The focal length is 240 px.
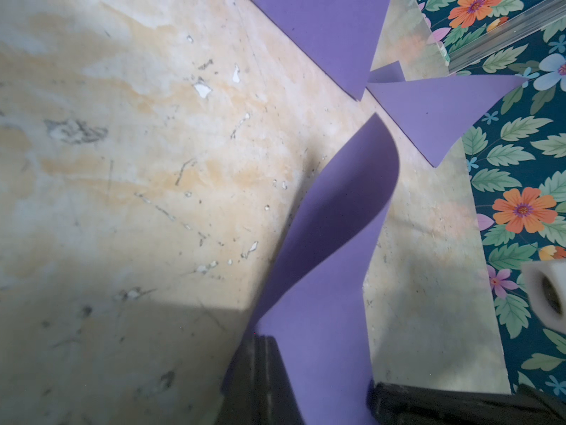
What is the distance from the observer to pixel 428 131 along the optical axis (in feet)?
0.944

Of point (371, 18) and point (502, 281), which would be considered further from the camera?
point (502, 281)

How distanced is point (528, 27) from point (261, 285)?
0.806 meters

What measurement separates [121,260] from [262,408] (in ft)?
0.181

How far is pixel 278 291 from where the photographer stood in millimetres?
98

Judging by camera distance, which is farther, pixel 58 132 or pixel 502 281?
pixel 502 281

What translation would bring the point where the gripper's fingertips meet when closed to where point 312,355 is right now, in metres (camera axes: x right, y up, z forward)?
(0.021, -0.008, 0.011)

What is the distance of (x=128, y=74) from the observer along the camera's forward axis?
7.6cm

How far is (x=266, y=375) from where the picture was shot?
0.073m

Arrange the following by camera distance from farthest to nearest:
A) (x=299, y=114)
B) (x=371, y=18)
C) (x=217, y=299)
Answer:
(x=371, y=18)
(x=299, y=114)
(x=217, y=299)

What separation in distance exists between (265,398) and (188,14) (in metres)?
0.133

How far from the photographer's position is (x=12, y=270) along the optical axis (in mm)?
51

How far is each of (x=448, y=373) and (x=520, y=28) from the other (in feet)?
2.328

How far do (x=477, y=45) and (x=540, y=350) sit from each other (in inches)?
23.84

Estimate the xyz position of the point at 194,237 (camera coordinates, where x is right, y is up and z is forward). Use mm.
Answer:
(-32, -8, 82)

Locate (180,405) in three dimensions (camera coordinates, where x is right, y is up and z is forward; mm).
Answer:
(-31, -55, 69)

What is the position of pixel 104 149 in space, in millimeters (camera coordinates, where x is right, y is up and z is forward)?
(-54, 18, 68)

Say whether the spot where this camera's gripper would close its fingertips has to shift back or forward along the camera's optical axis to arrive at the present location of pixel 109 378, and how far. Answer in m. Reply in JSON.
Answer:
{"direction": "back", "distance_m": 0.035}

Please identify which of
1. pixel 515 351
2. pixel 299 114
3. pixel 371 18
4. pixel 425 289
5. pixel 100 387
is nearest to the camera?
pixel 100 387

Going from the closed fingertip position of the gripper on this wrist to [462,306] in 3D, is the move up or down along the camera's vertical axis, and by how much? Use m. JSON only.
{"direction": "down", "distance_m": 0.049}

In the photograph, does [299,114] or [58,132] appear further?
[299,114]

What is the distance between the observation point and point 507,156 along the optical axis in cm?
52.9

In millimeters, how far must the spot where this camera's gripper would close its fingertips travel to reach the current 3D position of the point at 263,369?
19

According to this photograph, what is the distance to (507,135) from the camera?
0.536m

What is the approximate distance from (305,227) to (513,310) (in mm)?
555

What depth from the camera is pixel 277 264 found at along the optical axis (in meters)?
0.103

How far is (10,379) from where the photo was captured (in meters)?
0.048
